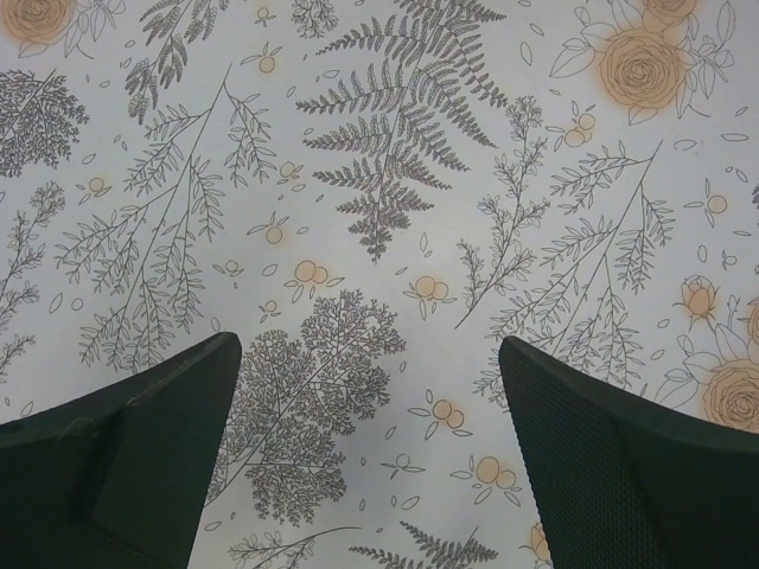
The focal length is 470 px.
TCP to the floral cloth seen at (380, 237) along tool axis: 0.086 metres
